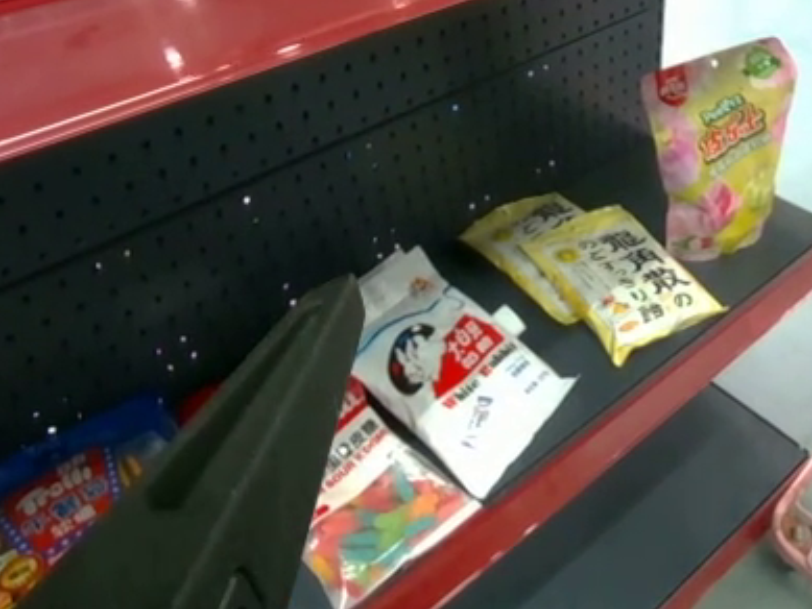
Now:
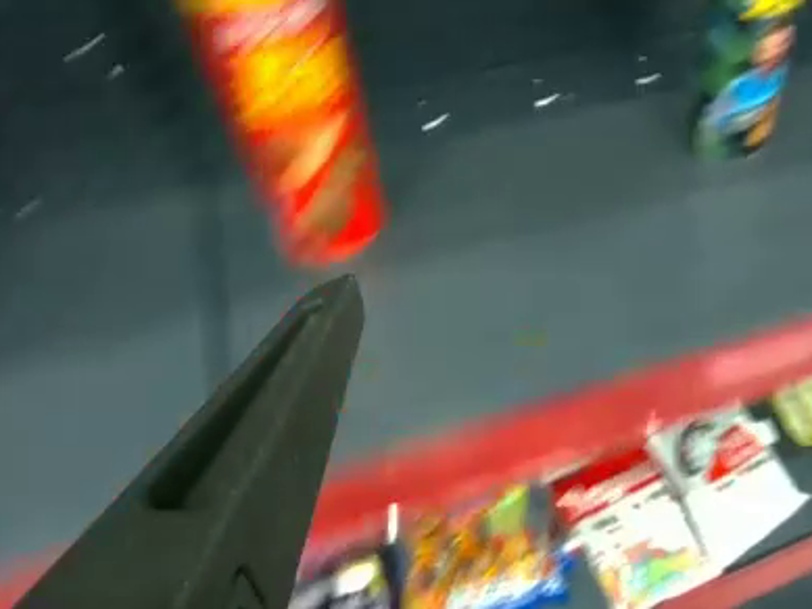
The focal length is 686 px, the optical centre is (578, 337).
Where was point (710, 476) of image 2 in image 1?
[441, 386]
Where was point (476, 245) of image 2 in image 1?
out of view
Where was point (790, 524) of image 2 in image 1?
[560, 418]
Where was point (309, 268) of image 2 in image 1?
out of view
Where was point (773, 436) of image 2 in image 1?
[518, 324]
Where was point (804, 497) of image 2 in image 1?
[569, 382]
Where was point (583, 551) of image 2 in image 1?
hidden
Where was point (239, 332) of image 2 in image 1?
out of view
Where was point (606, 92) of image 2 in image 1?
out of view
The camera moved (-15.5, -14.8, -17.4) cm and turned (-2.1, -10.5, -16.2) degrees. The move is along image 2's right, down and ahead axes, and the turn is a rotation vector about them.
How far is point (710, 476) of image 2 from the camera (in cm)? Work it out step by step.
Match in image 1: (441, 386)
Lens distortion: small
With the camera's turn undone = (441, 386) rotated by (2.1, 10.5, 16.2) degrees = (562, 338)
Parallax in x = 562 − 710 = -148 px
Pixels from centre = 562 − 578 = -16 px
Depth = (focal length × move right − pixels from centre × move ahead) ÷ parallax = (686 × (-15.5) − (-16) × (-17.4)) ÷ (-148) = (-10633 − 278.4) ÷ (-148) = -10911.4 ÷ (-148) = 73.7 cm
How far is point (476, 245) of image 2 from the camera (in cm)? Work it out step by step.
Match in image 1: out of view, so can't triangulate
Depth ≈ 45.5 cm
